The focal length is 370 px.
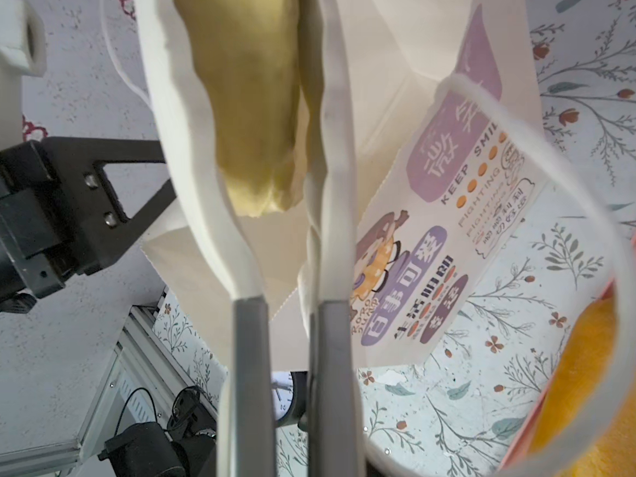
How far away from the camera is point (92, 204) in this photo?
184 millimetres

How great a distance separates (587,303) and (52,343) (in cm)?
73.0

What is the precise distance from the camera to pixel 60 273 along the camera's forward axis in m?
0.173

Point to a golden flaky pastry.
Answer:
(244,70)

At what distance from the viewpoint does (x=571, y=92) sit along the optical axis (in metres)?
0.363

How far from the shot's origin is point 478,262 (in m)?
0.330

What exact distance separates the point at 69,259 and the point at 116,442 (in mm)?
301

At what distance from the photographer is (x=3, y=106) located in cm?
18.9

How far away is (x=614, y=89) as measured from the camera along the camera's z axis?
0.346 meters

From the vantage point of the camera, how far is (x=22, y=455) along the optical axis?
0.605 meters

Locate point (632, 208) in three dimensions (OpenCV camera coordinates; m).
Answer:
(0.258, -0.023, 0.321)

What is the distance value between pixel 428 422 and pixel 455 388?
42 millimetres

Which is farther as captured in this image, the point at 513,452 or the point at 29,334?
the point at 29,334

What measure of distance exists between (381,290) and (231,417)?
7.00 inches

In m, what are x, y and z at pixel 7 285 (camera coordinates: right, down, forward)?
(-0.163, 0.023, 0.180)

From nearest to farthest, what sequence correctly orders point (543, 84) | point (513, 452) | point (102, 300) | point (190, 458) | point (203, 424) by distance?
point (513, 452) < point (543, 84) < point (190, 458) < point (203, 424) < point (102, 300)

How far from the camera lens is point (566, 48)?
1.226 ft

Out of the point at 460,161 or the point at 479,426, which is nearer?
the point at 460,161
